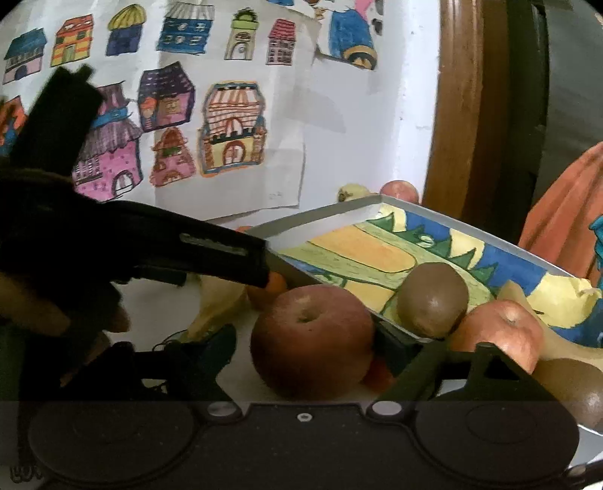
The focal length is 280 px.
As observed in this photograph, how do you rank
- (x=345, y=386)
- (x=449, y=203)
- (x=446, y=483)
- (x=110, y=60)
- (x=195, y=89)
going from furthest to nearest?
(x=449, y=203) → (x=195, y=89) → (x=110, y=60) → (x=345, y=386) → (x=446, y=483)

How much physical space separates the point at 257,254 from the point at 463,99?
0.43 meters

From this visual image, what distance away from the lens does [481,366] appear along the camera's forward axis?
0.07 meters

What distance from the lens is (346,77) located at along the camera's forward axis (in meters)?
0.34

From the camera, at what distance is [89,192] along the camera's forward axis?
7.95 inches

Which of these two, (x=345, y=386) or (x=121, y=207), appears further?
(x=345, y=386)

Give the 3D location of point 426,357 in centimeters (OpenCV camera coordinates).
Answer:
(3.9, 3.1, 8.1)

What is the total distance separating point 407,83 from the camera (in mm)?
406

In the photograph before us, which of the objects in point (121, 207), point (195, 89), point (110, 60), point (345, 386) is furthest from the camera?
point (195, 89)

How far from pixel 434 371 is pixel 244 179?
11.41 inches

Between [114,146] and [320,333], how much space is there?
244 millimetres

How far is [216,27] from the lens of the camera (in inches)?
7.99

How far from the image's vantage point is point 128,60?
16.8 cm

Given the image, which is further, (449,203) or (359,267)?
(449,203)

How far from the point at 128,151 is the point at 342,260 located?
24.5cm

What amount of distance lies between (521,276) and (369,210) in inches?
9.46

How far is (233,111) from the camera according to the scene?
266mm

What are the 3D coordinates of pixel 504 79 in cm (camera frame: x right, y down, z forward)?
(40.0, -36.3, 36.8)

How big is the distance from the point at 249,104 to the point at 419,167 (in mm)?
322

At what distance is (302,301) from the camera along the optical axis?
122 mm

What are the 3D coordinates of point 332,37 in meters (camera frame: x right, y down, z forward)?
(0.038, -0.298, 0.289)

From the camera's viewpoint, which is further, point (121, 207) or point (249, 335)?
point (249, 335)

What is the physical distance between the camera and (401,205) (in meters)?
0.40
